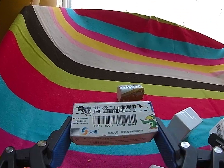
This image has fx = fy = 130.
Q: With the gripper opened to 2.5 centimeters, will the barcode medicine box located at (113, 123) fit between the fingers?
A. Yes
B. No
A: B
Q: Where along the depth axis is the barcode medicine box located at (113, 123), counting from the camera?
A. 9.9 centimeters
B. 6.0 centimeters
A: A
